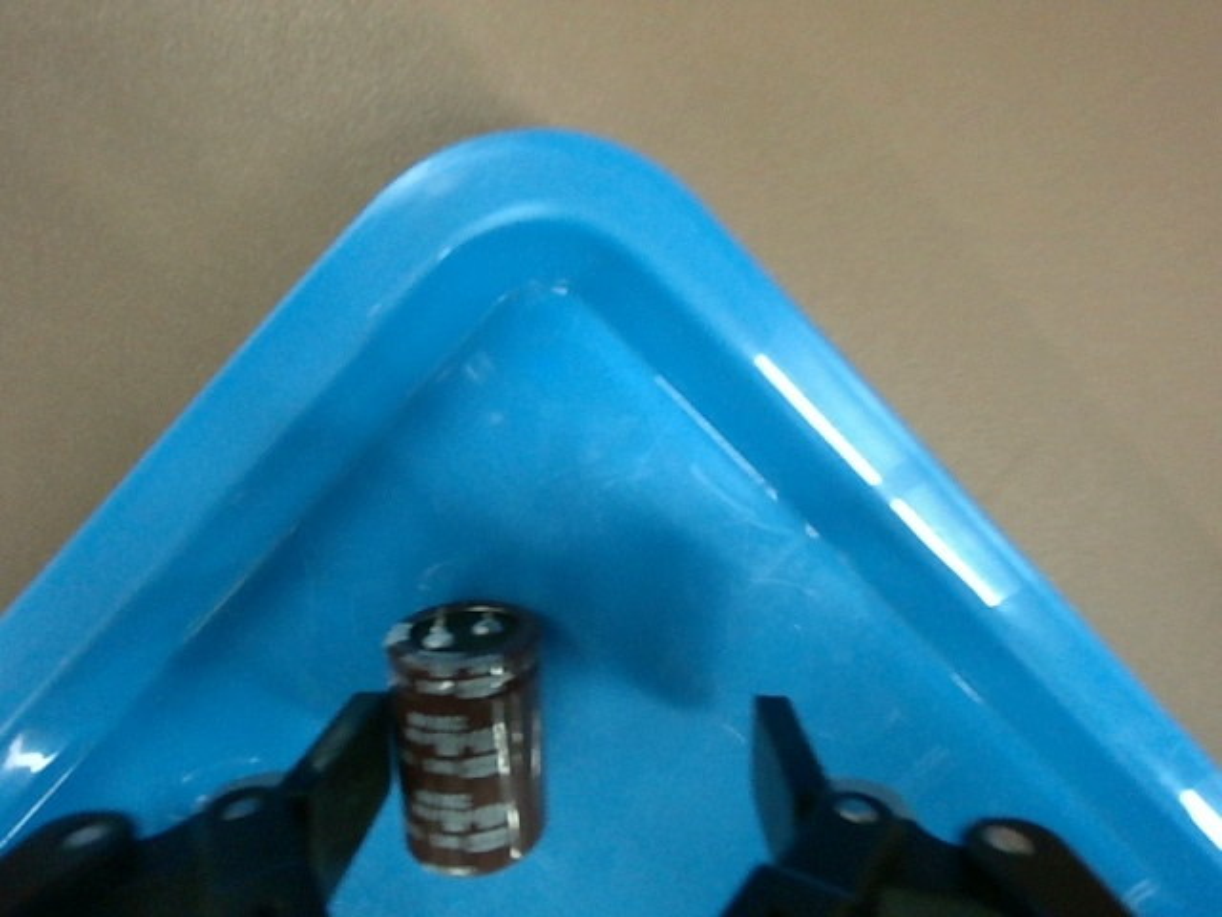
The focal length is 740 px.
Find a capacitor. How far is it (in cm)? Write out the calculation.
Pixel: (466, 736)
Edge pixels: (461, 604), (470, 875)
Apparent span = √((470 − 461)² + (875 − 604)²) = 271 px
True span ≈ 4.9 cm
Depth = focal length × true span ÷ apparent span = 740 × 4.9 ÷ 271 = 13.4 cm
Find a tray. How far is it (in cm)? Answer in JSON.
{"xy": [571, 211], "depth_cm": 11.5}
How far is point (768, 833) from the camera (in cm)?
13.9
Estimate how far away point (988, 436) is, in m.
0.165
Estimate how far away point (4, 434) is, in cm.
14.4
